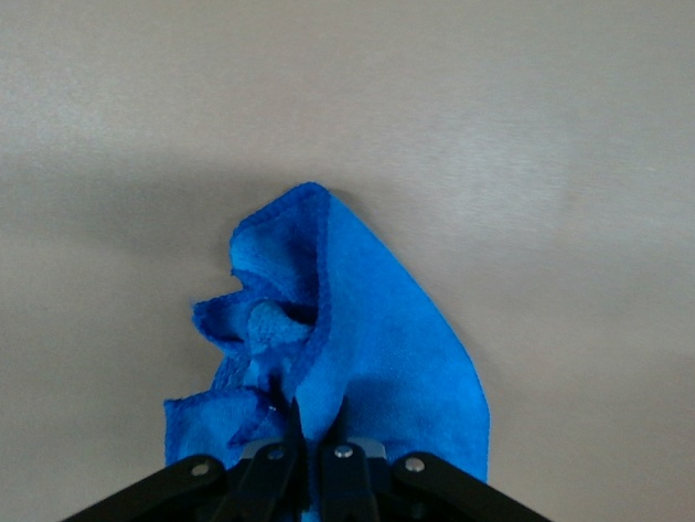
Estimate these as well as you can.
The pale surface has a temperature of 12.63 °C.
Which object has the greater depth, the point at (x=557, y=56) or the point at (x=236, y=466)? Looks like the point at (x=557, y=56).
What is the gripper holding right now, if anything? It is holding a bunched-up blue cloth between its jaws.
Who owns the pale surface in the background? The photo can't tell me who owns it.
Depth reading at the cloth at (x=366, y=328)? It's 15.0 cm away.
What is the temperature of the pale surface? 12.63 °C
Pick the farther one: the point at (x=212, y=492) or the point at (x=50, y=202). The point at (x=50, y=202), I'd say.
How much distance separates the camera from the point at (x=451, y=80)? It's 16.1 cm away.
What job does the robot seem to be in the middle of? It seems to be handling a piece of fabric, perhaps to wipe, fold or move it, though the exact goal isn't clear.
